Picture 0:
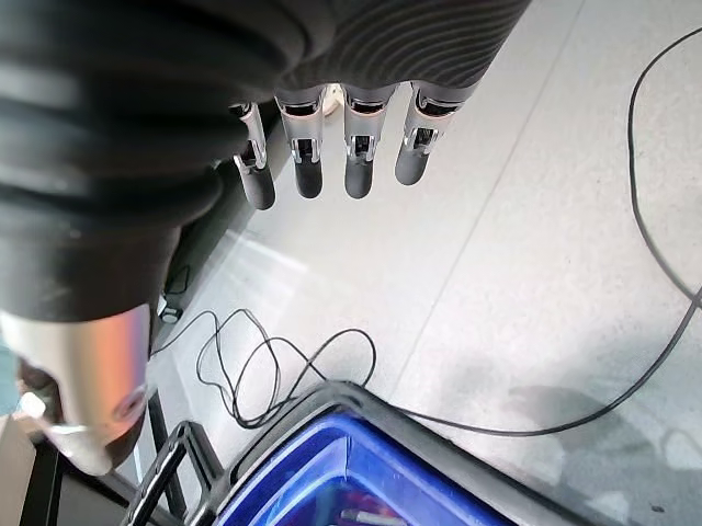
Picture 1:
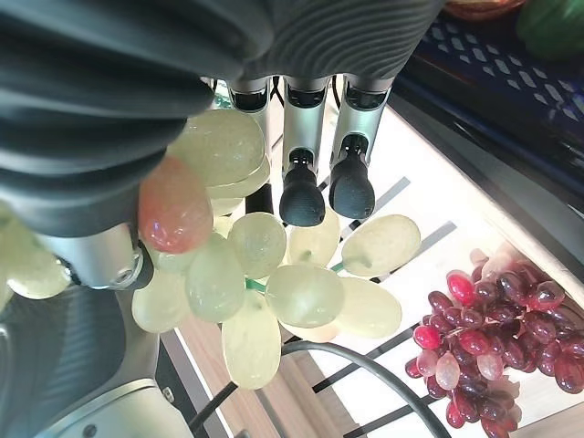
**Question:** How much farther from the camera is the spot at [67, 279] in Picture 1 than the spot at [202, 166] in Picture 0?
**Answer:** 5.9 cm

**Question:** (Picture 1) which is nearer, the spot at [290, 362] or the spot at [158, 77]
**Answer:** the spot at [158, 77]

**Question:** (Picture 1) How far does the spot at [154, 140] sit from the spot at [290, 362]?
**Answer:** 47.2 cm

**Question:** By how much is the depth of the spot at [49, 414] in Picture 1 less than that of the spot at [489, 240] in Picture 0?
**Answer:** 45.5 cm

